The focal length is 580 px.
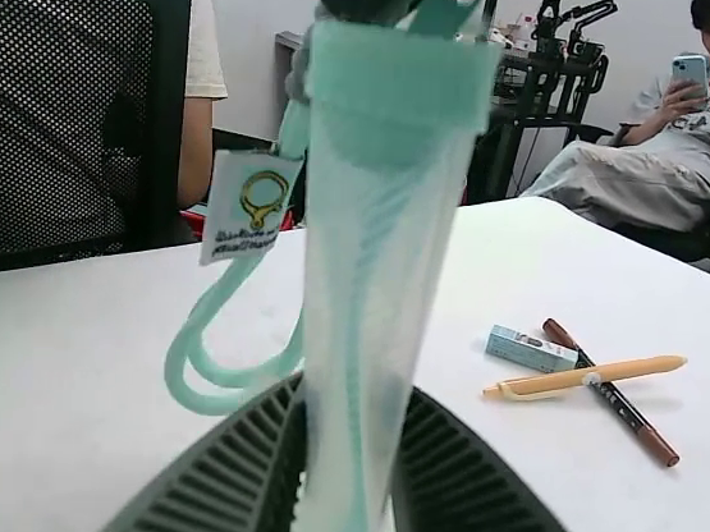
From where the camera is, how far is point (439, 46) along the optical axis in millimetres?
84

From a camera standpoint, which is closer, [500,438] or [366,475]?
[366,475]

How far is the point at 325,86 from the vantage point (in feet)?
0.29

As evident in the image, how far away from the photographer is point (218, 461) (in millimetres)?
104

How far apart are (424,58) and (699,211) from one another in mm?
1668

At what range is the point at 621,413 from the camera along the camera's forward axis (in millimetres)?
409

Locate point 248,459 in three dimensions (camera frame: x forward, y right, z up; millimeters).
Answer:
(105, -19, -35)

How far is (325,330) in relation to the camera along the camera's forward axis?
109mm

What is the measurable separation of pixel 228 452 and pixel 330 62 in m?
0.07

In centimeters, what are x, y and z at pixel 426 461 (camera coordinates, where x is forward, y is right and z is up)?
(10.8, 1.3, -3.6)

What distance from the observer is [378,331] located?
0.347ft

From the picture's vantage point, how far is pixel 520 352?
1.485 feet

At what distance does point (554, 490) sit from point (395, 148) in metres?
0.31

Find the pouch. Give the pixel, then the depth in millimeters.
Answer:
(374, 255), 100 millimeters

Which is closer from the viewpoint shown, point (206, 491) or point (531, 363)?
point (206, 491)

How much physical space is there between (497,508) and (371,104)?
2.64 inches

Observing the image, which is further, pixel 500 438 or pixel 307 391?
pixel 500 438

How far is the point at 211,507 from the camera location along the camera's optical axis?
9.5 centimetres
